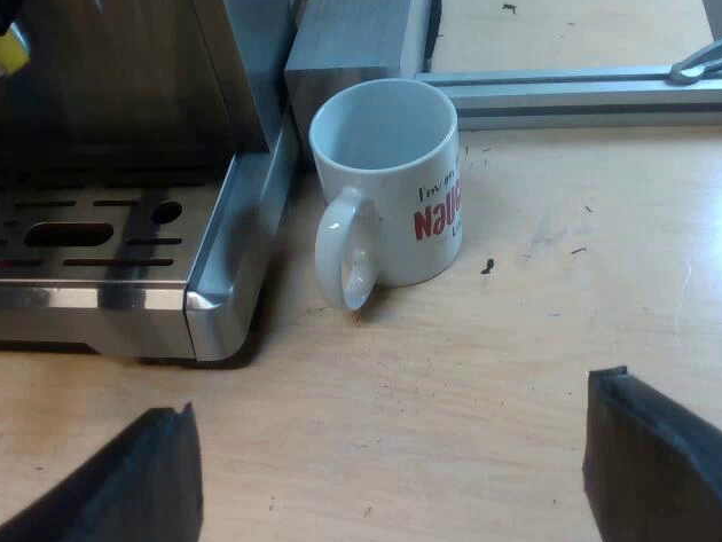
Operator: How far away does the mug @ (390, 189) sit from the point where this was shot?
Robot: Measured from the camera, the mug @ (390, 189) is 36 centimeters away.
Operator: In this picture, how far from the camera is point (20, 232)?
Robot: The z-distance from the camera to point (20, 232) is 42 centimeters.
Operator: what's the real distance the mug @ (390, 189) to point (271, 377)
Robot: Straight-line distance, the mug @ (390, 189) to point (271, 377): 13 centimeters.
